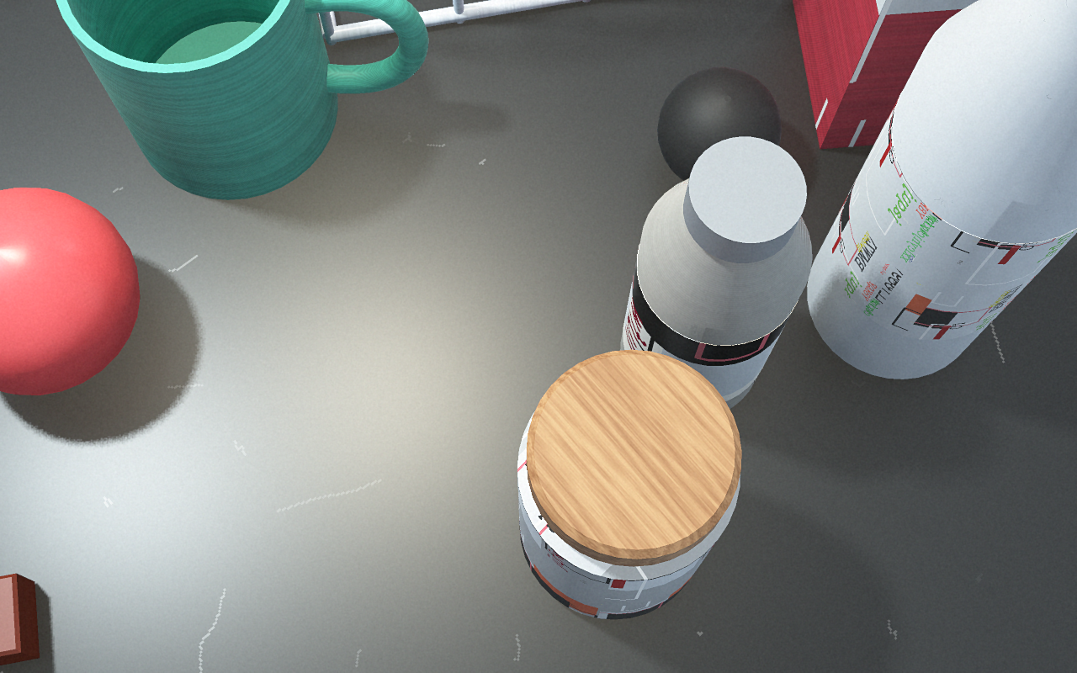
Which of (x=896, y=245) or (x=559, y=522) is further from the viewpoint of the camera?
(x=896, y=245)

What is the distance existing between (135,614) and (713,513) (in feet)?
0.659

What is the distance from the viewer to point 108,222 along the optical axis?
42.3cm

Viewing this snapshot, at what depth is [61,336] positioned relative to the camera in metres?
0.398

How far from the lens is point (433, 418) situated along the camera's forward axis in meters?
0.443

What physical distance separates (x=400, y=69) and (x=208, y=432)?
140 mm

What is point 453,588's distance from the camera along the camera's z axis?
42.4 centimetres

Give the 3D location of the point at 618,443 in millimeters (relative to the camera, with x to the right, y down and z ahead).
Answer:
(20, 27, 335)

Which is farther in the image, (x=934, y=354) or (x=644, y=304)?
(x=934, y=354)

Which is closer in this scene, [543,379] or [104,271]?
[104,271]

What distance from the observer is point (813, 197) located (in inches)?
18.59

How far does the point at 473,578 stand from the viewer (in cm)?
42.5

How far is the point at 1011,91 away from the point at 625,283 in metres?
0.181

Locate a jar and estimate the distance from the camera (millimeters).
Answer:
[625, 482], 332 millimeters

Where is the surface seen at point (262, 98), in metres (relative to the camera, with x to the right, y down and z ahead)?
(-0.088, -0.076, 0.418)

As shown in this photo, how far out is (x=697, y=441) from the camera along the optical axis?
13.20 inches

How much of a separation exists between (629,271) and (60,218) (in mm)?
189

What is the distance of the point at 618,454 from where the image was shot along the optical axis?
13.15 inches

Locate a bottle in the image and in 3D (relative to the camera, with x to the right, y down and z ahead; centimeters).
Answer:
[722,264], at (4.8, -1.9, 34.4)
